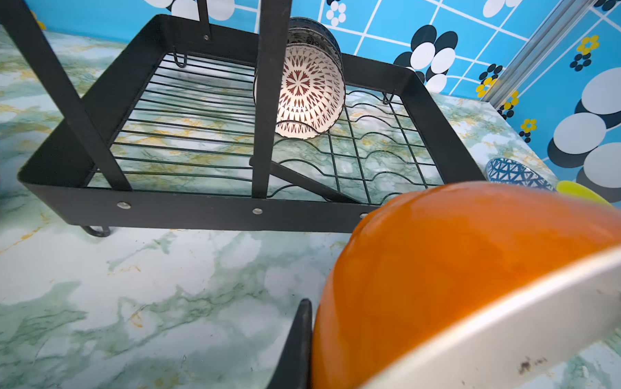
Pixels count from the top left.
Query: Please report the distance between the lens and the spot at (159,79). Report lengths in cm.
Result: Close to 34.2 centimetres.
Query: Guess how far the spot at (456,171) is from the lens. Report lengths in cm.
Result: Maybe 30.0 centimetres.
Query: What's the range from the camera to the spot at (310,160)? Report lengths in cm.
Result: That's 31.6 centimetres.
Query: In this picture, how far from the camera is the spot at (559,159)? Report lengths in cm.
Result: That's 48.3 centimetres.
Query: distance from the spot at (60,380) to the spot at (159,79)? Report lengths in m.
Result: Somewhere around 0.335 metres.
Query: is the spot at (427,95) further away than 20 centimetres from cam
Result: yes
